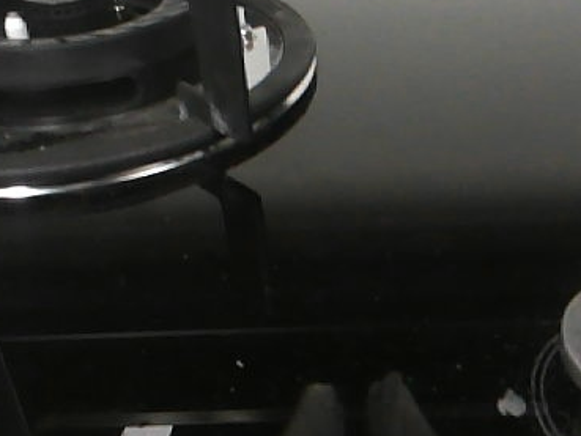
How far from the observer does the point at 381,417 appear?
99mm

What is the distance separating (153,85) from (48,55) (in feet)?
0.12

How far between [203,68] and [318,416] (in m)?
0.17

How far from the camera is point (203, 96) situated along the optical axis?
25.9 cm

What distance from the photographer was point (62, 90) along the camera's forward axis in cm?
28.1

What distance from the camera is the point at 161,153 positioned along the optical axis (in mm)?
253

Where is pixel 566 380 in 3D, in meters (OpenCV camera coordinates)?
(0.060, 0.035, 0.165)

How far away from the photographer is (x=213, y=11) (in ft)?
0.77

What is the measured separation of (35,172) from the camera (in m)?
0.25

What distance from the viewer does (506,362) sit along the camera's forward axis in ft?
0.57

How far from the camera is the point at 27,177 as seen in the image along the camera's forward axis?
0.822ft

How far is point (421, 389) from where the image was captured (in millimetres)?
170

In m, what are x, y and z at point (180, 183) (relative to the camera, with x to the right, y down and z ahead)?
(-0.035, -0.011, 0.254)

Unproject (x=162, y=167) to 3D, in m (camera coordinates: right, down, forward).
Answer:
(-0.041, -0.016, 0.255)

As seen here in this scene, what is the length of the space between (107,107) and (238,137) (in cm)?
5.5
